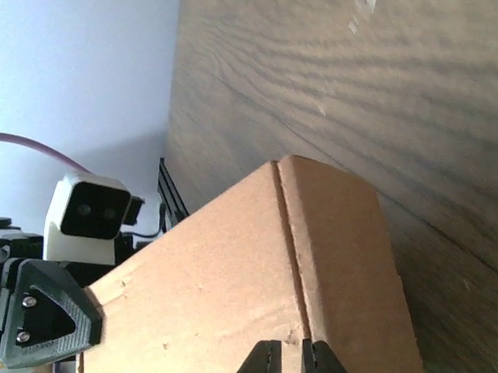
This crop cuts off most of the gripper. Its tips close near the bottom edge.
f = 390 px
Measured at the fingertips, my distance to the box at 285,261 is 1.1 inches.
